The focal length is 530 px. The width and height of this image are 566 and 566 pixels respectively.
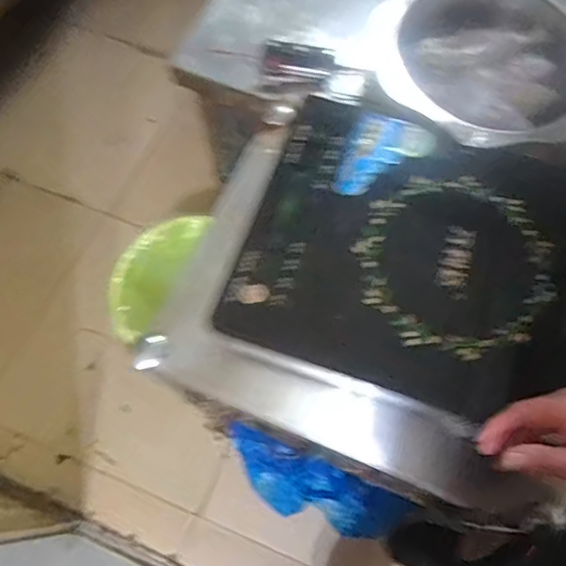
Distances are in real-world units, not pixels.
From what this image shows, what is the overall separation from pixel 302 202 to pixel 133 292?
687 mm

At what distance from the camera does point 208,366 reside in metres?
0.62

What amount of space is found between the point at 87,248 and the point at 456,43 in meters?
1.15

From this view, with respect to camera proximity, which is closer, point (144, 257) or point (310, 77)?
point (310, 77)

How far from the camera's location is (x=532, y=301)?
55.1cm

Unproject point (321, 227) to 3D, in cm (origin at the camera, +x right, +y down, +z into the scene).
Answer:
(4.3, -6.2, 58.1)

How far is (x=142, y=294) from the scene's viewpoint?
1.18m

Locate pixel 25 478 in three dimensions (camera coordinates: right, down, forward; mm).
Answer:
(-585, 443, 1313)

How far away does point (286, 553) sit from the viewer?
126.0 centimetres

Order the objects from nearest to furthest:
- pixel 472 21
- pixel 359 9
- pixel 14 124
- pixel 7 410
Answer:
1. pixel 472 21
2. pixel 359 9
3. pixel 7 410
4. pixel 14 124

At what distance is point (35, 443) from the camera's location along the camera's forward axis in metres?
1.33

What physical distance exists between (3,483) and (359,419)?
1060mm

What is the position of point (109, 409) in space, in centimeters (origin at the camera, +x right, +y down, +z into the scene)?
(-42.1, 30.5, 137.5)

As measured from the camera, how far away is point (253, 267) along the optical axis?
0.56 meters

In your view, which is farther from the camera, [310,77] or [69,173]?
[69,173]

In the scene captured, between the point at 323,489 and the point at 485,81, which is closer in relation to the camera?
the point at 485,81

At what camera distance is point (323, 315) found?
1.818ft

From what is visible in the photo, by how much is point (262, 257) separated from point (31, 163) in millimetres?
1265

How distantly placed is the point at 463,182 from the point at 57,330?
1209mm

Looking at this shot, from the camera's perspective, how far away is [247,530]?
127.7 cm

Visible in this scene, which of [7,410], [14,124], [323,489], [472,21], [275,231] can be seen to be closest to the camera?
[275,231]

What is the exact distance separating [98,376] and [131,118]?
74.9cm

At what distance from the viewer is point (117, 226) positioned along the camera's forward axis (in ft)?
4.97
